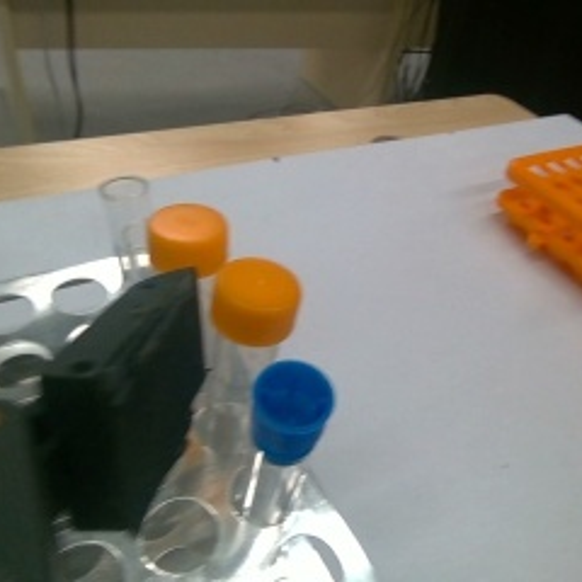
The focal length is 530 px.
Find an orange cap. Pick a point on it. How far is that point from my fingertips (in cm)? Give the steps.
Where the fingertips would meet: pixel (390, 300), depth ~ 11.2 cm
Orange cap: pixel (255, 294), depth ~ 12.0 cm
Forward = object depth - fingertip depth = 12.0 - 11.2 = 0.8 cm
Right of the fingertips ~ -3.0 cm
Down from the fingertips ~ -0.1 cm
Total distance = sqrt(forward**2 + right**2 + down**2) = sqrt(0.8**2 + (-3.0)**2 + (-0.1)**2) = 3.1 cm
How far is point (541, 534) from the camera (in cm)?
23.0
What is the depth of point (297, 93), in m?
2.16
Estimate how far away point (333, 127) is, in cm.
53.1
